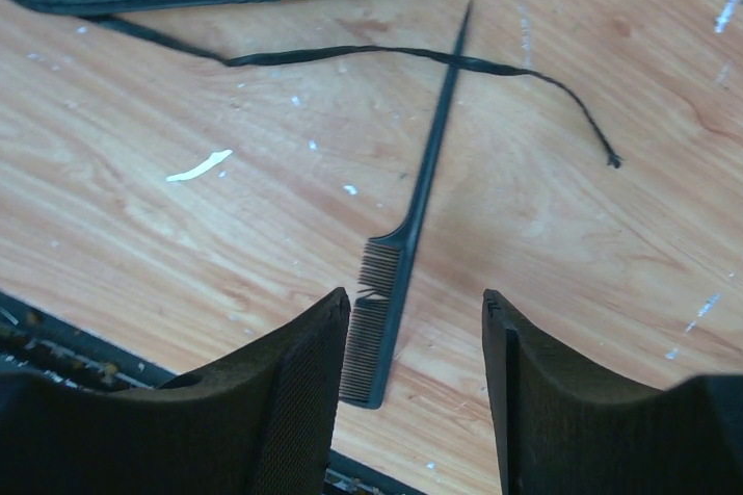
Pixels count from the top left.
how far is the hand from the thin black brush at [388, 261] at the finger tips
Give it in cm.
7.6
